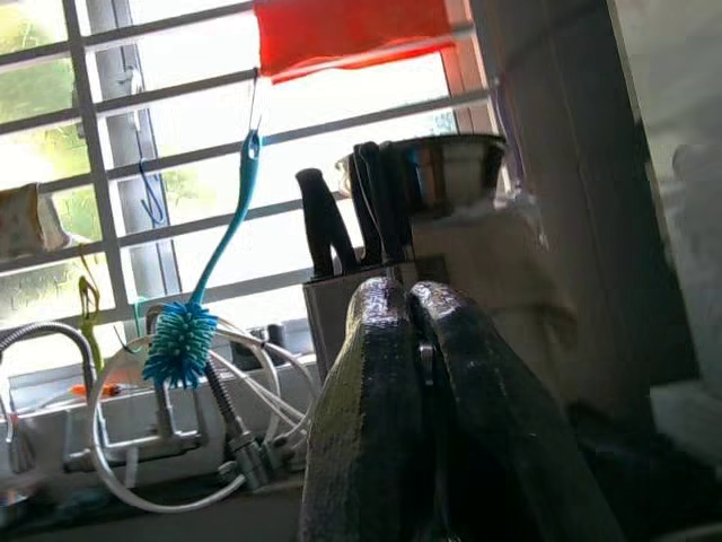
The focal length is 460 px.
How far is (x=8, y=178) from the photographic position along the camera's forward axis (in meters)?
0.721

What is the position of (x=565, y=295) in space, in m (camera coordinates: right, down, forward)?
(0.206, 0.034, 0.448)

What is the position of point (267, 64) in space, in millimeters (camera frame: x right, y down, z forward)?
(-136, -291, 666)

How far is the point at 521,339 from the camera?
18.45 inches

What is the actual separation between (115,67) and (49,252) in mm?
321

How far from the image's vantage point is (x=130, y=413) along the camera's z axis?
63.5cm

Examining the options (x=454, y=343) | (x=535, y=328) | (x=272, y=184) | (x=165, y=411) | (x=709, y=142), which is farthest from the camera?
(x=272, y=184)

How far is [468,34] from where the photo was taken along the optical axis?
2.181 feet

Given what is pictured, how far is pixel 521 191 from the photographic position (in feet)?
1.634

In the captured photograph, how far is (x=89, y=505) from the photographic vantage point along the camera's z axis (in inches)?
22.76

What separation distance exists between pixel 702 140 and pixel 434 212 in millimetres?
247

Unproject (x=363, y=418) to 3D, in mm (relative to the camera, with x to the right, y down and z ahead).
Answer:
(1, 20, 57)

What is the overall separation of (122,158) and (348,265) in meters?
0.510

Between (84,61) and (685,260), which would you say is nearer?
(685,260)

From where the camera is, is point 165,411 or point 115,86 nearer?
point 165,411

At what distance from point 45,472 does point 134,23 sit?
68.8cm

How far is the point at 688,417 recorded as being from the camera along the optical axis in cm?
45.6

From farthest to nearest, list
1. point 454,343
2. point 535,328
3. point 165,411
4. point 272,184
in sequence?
point 272,184 > point 165,411 > point 535,328 > point 454,343

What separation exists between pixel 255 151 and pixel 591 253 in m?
0.488

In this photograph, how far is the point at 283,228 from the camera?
67.4 cm

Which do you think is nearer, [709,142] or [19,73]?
[709,142]

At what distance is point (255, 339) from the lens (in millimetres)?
636

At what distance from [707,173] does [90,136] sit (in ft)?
2.579
